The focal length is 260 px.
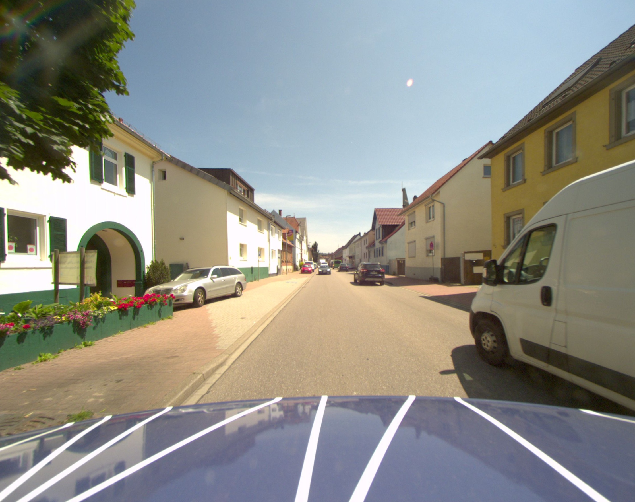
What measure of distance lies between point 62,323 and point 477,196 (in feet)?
71.6

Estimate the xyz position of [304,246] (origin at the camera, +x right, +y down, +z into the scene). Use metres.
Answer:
(-3.26, -1.10, 69.61)

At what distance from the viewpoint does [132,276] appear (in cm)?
1325

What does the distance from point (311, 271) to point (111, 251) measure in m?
28.2

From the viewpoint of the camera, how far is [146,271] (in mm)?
13345

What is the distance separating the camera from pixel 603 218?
2.27 meters

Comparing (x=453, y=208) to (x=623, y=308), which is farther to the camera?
(x=453, y=208)

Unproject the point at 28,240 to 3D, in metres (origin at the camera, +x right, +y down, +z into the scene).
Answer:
(-10.59, -0.35, 9.87)

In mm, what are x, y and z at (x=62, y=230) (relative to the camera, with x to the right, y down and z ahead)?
(-8944, -697, 9432)

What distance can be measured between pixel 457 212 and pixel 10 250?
22186mm

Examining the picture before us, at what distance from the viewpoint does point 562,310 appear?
8.24 ft

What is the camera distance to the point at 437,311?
28.8 feet

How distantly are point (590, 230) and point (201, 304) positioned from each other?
31.8ft

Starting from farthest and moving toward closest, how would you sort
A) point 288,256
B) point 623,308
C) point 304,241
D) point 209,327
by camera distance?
1. point 304,241
2. point 288,256
3. point 209,327
4. point 623,308

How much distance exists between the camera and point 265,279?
82.3 feet

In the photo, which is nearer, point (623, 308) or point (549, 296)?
point (623, 308)

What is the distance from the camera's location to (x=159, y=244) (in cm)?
1807

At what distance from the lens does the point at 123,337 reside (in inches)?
218

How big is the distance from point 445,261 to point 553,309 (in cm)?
1660

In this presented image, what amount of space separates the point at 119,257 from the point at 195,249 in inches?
189

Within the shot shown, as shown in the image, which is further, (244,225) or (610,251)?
(244,225)

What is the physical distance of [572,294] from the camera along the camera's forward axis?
252 centimetres

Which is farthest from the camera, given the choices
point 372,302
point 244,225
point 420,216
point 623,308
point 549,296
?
point 420,216
